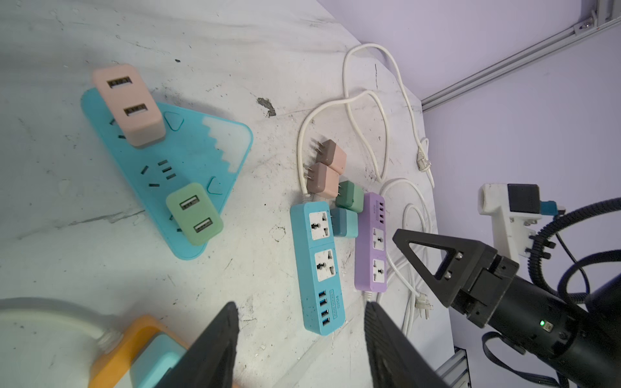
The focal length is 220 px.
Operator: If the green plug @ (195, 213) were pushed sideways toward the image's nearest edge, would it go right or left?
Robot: Left.
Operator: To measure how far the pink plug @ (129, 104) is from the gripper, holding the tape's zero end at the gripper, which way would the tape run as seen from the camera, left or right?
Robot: Left.
